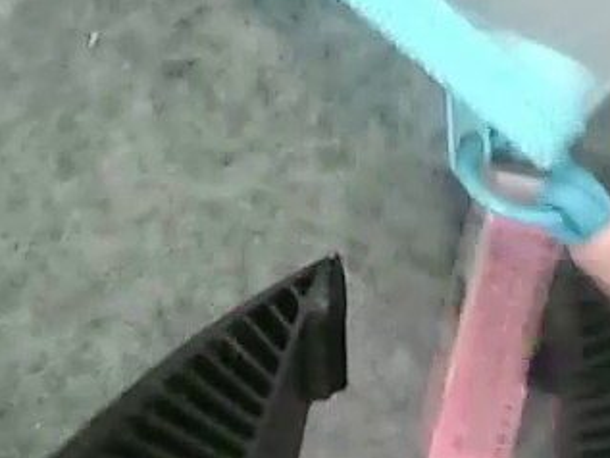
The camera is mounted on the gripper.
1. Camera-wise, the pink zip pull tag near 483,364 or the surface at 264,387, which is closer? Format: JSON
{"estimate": "surface at 264,387"}
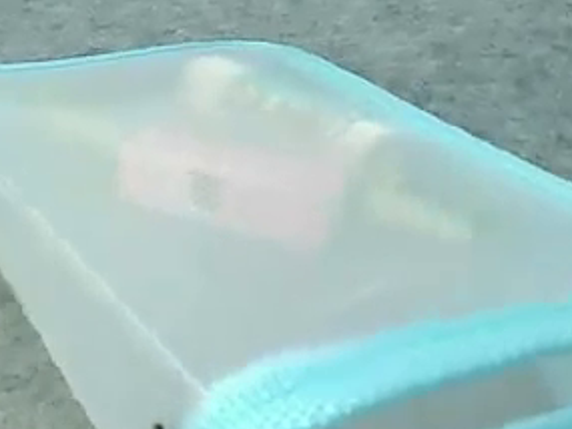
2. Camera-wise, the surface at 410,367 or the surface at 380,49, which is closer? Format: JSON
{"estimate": "surface at 410,367"}
